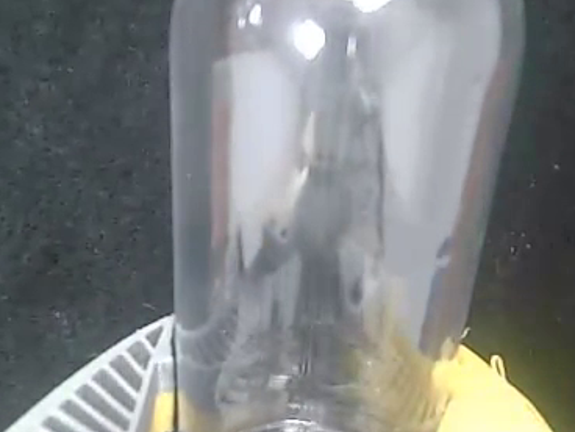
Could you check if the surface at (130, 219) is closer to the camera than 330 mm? yes
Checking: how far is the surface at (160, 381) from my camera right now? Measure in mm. approx. 115 mm
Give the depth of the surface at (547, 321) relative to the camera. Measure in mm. approx. 172 mm
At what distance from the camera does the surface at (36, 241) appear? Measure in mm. approx. 159 mm
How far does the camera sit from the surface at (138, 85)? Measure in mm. approx. 158 mm
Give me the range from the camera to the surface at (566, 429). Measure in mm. approx. 175 mm
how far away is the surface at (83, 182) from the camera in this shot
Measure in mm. approx. 159 mm
